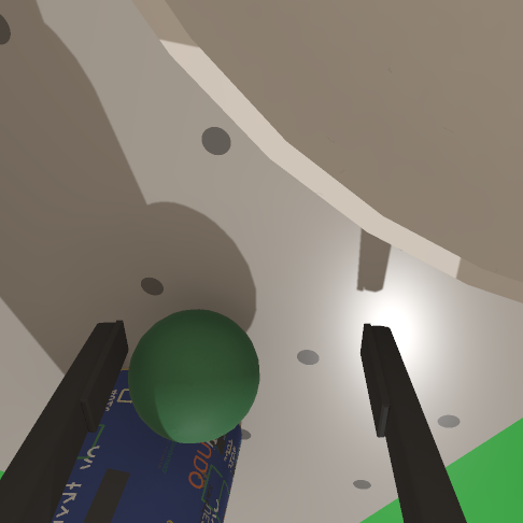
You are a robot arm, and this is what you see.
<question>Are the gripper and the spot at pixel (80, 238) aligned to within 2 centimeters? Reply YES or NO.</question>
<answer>NO</answer>
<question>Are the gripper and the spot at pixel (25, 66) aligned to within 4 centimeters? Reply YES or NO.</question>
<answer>NO</answer>
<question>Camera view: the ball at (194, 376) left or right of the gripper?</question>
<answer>The ball at (194, 376)? left.</answer>
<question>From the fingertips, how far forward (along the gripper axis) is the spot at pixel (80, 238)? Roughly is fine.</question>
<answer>2 centimeters ahead.</answer>
